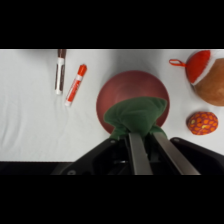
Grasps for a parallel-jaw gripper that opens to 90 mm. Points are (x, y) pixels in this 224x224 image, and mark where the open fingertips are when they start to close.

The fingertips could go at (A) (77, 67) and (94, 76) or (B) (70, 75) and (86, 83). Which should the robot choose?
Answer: B

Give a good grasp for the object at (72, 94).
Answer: [[69, 82], [82, 89]]

